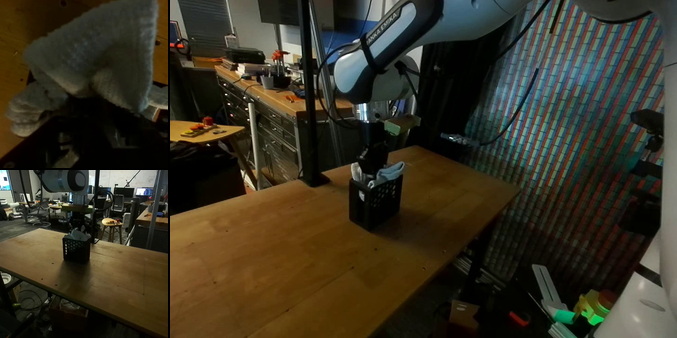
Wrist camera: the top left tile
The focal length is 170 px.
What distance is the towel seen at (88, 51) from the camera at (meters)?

0.107m

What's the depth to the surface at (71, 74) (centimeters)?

11.8cm

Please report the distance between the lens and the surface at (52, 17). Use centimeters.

25.5cm

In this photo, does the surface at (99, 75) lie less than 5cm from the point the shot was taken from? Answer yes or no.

No

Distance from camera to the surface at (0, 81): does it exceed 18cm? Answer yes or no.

Yes

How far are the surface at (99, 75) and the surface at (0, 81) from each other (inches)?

7.9in

